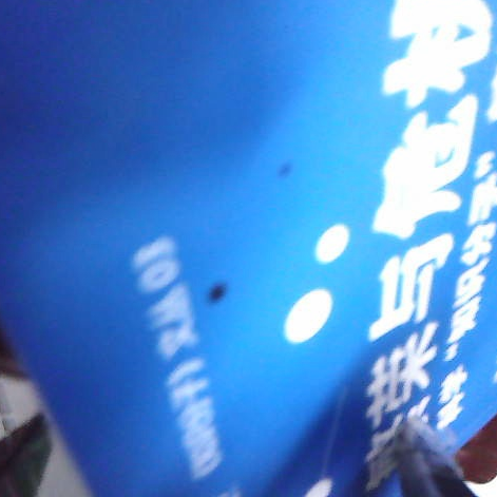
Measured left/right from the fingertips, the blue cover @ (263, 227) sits 9 millimetres to the right.
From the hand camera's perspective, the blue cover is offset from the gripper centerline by 55 millimetres up.
